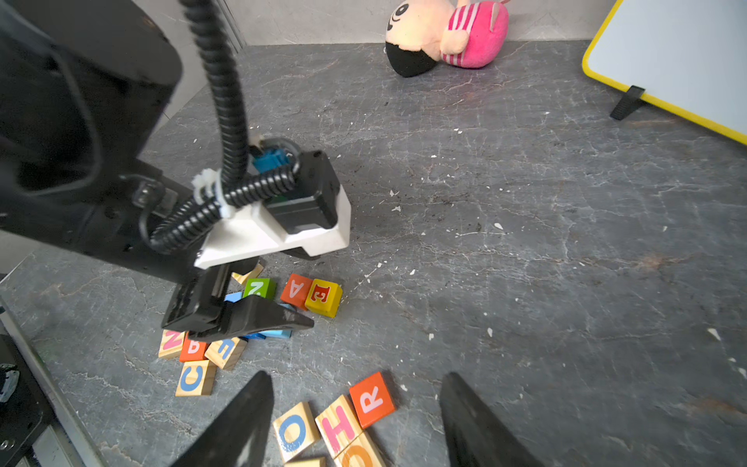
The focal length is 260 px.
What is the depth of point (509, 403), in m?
0.20
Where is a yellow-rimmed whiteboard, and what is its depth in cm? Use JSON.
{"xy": [670, 47], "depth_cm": 26.3}
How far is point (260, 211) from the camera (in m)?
0.12
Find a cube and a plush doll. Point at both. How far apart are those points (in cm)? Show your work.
Cube: pixel (325, 294), depth ≈ 26.7 cm
Plush doll: pixel (432, 33), depth ≈ 38.0 cm
Difference in the image plane ≈ 35.8 cm
Depth difference = 38.0 - 26.7 = 11.3 cm
Total distance = √(difference in the image plane² + depth difference²) = √(35.8² + 11.3²) = 37.5 cm
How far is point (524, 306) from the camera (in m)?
0.23
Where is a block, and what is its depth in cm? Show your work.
Location: (297, 433)
Edges: (277, 438), (314, 424)
Size in pixels = √((314 - 277)² + (438 - 424)²) = 40 px
Real size ≈ 3.3 cm
Depth = focal length × real size / size in pixels = 260 × 3.3 / 40 = 21.4 cm
